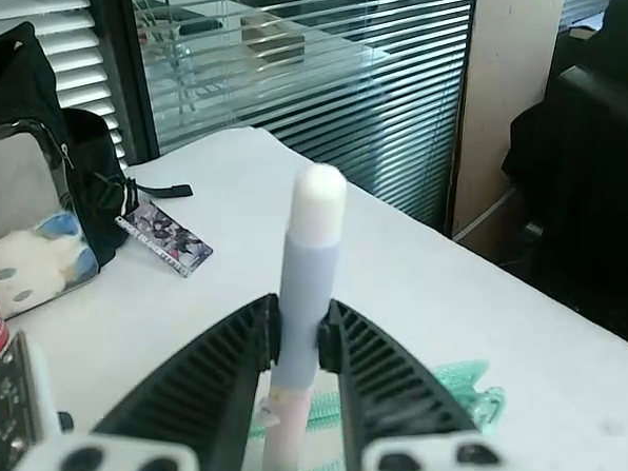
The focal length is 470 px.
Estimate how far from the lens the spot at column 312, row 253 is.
~12.2cm.
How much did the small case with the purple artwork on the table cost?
The photo doesn't show what it cost, so I can't tell.
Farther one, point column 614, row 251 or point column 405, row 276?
Point column 614, row 251.
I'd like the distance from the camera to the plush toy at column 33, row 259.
~43.1cm.
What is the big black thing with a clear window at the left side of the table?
A backpack
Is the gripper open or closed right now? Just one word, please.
Closed
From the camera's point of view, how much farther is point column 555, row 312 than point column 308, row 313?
~34.0cm.
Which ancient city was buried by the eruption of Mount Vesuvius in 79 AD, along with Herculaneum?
Pompeii
